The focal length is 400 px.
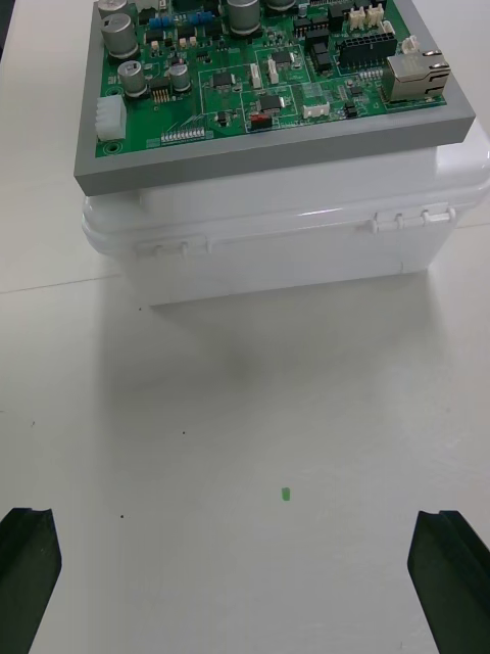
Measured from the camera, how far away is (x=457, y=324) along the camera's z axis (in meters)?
0.31

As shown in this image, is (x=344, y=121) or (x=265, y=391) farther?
(x=265, y=391)

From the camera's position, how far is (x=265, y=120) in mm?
190

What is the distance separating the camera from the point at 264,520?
0.26 m

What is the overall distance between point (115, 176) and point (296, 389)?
189 millimetres

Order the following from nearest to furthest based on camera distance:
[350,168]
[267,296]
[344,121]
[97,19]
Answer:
[344,121] < [350,168] < [97,19] < [267,296]

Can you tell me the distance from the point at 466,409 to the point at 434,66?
214 millimetres

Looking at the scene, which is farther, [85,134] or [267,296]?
[267,296]

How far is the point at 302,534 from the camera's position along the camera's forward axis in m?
0.26

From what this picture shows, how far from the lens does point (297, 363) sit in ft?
1.01

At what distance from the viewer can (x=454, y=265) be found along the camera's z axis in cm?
32.9

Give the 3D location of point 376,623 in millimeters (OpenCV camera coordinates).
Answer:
(80, 174, 233)

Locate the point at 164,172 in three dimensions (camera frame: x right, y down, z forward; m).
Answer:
(-0.036, -0.076, 0.195)

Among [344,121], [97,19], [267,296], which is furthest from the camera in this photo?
[267,296]

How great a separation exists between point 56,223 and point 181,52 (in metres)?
0.22

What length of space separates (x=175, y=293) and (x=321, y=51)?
0.604ft

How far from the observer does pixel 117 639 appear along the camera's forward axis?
0.24 meters

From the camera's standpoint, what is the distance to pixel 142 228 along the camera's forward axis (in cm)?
23.5

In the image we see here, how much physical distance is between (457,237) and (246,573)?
308mm

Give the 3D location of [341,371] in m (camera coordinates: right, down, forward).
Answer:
(0.076, 0.032, 0.301)

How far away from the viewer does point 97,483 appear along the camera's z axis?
27.9cm

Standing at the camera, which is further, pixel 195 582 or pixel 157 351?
pixel 157 351

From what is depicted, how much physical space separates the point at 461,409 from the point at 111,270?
0.30 m
